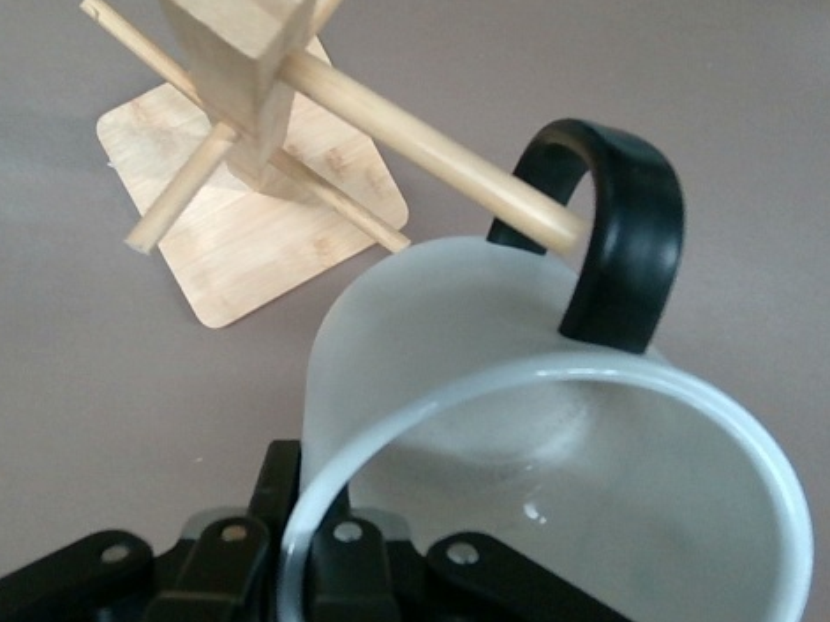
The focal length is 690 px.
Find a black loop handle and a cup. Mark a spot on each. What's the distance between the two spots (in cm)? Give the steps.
Black loop handle: pixel (628, 275), depth ≈ 10.5 cm
Cup: pixel (628, 467), depth ≈ 16.5 cm
Offset in the image plane ≈ 5.5 cm
Depth offset = 16.5 − 10.5 = 6.0 cm
Distance = √(offset in the image plane² + depth offset²) = √(5.5² + 6.0²) = 8.1 cm
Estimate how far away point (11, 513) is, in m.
0.446
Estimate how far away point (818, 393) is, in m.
0.520
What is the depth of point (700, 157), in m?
0.510
